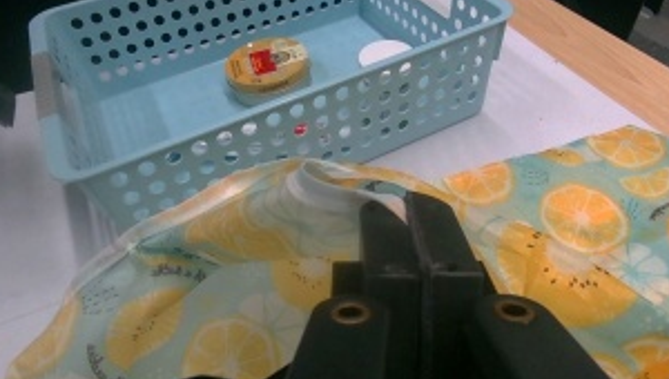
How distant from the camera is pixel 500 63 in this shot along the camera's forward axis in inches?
16.31

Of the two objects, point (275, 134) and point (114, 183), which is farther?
point (275, 134)

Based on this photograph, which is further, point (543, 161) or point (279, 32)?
point (279, 32)

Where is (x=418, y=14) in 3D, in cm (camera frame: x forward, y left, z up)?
(40.8, -7.1, 14.7)

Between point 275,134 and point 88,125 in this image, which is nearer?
point 275,134

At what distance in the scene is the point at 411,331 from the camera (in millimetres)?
80

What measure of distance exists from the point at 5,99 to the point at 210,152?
14.5 cm

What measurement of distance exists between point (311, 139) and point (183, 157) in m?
0.077

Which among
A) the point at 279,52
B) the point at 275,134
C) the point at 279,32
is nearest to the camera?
the point at 275,134

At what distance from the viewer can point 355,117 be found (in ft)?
1.014

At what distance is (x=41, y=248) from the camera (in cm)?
32.7

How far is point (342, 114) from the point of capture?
1.004 ft

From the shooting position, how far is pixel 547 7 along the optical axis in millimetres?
509

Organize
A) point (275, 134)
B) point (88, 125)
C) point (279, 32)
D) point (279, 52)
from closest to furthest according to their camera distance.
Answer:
point (275, 134)
point (88, 125)
point (279, 52)
point (279, 32)

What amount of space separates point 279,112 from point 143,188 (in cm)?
8.6

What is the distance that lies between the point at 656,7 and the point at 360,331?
1951 mm

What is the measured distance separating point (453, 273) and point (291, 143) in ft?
0.756

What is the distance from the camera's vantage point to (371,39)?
0.460 metres

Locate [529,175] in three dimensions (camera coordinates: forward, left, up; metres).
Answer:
(0.310, -0.127, 0.009)

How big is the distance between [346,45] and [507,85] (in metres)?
0.153

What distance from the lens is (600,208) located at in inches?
11.46

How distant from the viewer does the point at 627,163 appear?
0.308m

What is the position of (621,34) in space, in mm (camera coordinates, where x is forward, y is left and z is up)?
(1262, -764, 413)
